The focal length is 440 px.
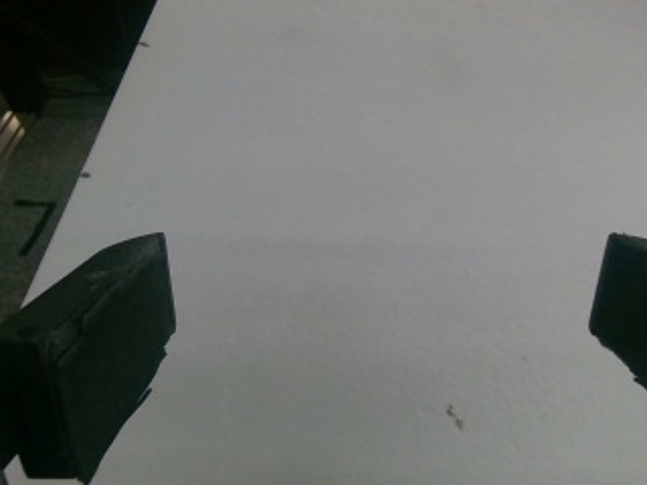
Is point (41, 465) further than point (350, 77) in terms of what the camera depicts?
No

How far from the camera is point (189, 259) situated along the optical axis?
0.632 ft

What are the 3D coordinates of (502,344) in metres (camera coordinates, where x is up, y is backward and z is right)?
(-0.041, -0.173, 0.072)

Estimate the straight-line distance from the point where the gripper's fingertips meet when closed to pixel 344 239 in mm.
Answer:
93

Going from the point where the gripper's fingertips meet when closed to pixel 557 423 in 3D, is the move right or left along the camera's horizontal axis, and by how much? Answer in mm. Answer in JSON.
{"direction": "right", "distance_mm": 71}

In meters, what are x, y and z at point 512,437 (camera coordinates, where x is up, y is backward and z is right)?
(-0.068, -0.150, 0.066)

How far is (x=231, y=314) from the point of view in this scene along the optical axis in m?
0.18

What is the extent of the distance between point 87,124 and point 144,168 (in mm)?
1311

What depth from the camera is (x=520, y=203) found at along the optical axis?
0.744 feet

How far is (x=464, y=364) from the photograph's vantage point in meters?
0.17

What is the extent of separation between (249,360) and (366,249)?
0.07 metres

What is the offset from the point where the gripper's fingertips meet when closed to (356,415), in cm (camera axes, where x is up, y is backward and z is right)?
(-5.8, -4.2, -0.1)

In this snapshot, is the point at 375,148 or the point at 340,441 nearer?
the point at 340,441

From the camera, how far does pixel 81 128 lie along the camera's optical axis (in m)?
1.33

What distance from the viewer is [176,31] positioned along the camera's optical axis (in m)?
0.32

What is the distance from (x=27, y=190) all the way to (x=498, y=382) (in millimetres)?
1308

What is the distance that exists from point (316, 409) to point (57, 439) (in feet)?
0.34

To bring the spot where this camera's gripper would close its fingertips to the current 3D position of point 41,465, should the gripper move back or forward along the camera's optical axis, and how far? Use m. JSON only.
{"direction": "back", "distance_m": 0.049}

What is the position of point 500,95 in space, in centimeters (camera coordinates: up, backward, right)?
(9.9, -29.2, 12.0)

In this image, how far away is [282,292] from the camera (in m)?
0.18

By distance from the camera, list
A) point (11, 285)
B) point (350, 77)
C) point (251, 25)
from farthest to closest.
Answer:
point (11, 285), point (251, 25), point (350, 77)

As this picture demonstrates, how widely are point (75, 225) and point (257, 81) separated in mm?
147

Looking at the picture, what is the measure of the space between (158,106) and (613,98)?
0.995ft

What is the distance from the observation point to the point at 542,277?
0.20 meters

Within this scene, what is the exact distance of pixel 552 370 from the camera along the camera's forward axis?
167 mm

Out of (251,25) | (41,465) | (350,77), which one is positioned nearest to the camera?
(41,465)

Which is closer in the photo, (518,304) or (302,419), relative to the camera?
(302,419)
